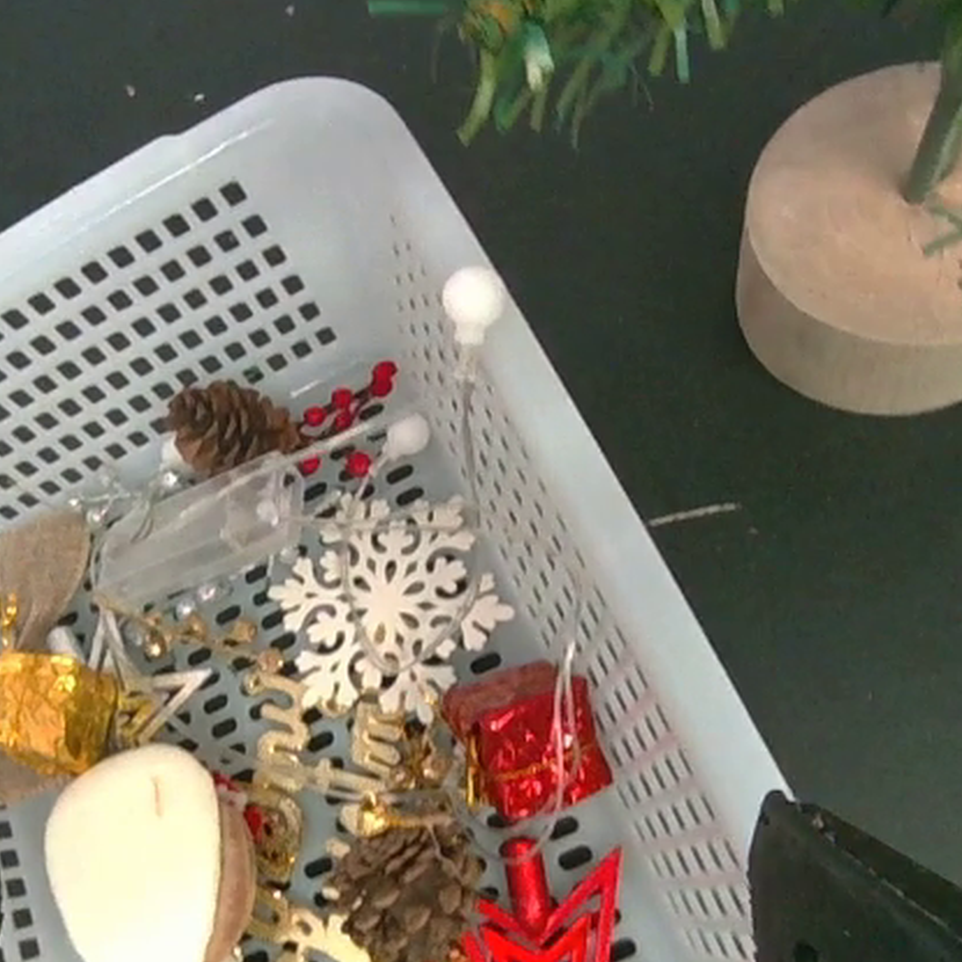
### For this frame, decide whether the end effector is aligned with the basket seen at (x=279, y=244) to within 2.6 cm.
no

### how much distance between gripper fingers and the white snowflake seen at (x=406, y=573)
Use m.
approx. 0.224 m

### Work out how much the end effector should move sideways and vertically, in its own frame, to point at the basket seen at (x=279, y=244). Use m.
left by 0.035 m and up by 0.028 m

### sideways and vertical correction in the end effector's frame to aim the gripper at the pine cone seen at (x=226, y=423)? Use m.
left by 0.055 m and down by 0.031 m

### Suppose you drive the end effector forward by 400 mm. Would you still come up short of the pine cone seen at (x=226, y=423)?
no

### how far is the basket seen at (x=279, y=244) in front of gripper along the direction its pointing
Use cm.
approx. 24.2 cm

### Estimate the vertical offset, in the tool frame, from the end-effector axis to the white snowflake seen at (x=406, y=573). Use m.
down by 0.078 m

